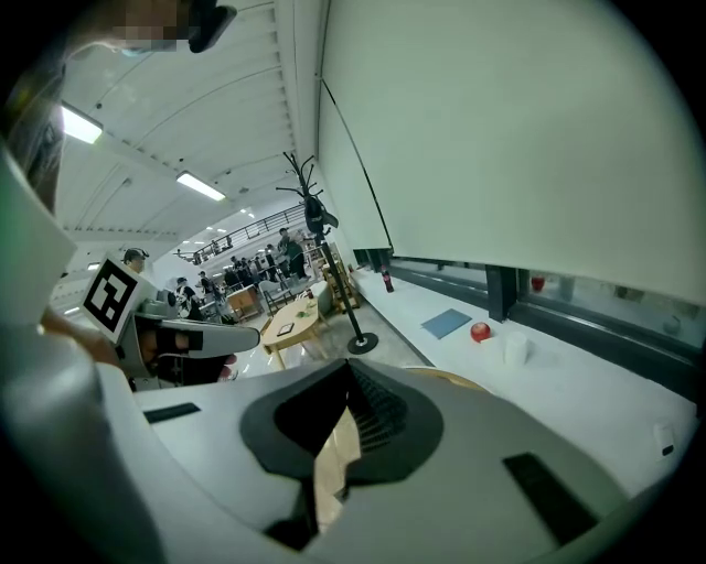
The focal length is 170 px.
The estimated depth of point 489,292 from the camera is 0.6 metres.
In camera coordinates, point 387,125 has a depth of 0.7 metres.
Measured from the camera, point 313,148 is 2.3 metres away.
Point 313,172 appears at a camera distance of 2.8 metres.
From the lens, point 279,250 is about 4.2 metres away.
